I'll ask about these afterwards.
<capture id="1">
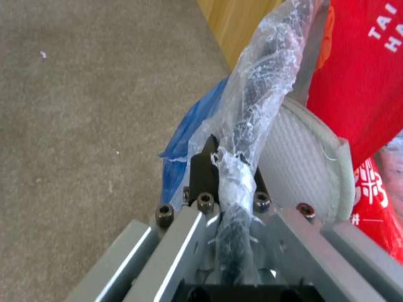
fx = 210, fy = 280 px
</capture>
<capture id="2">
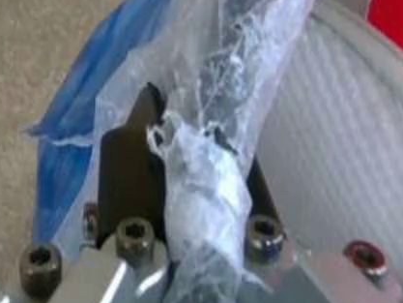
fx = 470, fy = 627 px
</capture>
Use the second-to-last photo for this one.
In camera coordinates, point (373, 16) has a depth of 90 millimeters.
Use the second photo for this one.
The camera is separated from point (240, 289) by 100 millimeters.
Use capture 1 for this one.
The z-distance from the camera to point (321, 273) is 66 millimeters.
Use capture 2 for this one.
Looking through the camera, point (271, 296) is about 99 millimeters away.
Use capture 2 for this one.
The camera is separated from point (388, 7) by 123 millimeters.
